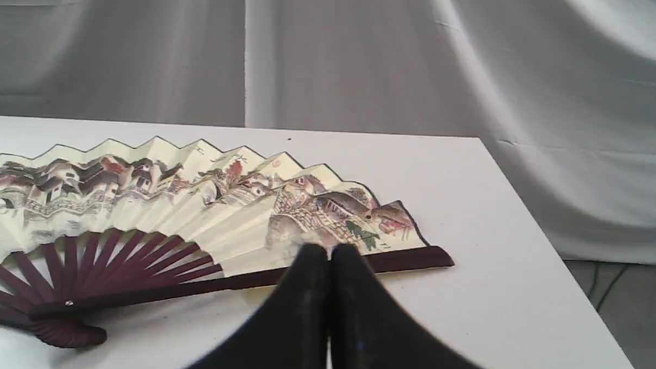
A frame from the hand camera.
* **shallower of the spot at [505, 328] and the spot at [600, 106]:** the spot at [505, 328]
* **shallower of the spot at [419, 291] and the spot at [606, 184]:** the spot at [419, 291]
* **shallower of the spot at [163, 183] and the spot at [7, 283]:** the spot at [7, 283]
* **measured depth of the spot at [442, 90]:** 1388 mm
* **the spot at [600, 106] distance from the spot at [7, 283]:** 1482 mm
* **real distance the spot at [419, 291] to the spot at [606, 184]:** 1344 mm
